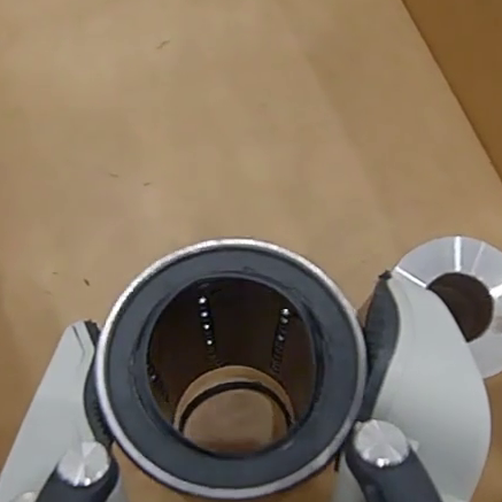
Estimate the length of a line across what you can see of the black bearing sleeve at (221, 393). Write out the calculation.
Physical size ≈ 5.2 cm
Edge pixels: (178, 491), (285, 250)
Apparent size = √((285 - 178)² + (491 - 250)²) = 264 px
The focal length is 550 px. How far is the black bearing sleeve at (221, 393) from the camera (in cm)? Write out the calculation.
Depth = focal length × physical size / apparent size = 550 × 5.2 / 264 = 10.8 cm
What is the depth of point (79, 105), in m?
0.21
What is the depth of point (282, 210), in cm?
19.7
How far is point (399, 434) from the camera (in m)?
0.09
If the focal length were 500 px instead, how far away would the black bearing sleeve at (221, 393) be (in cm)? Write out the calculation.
Depth = focal length × physical size / apparent size = 500 × 5.2 / 264 = 9.8 cm
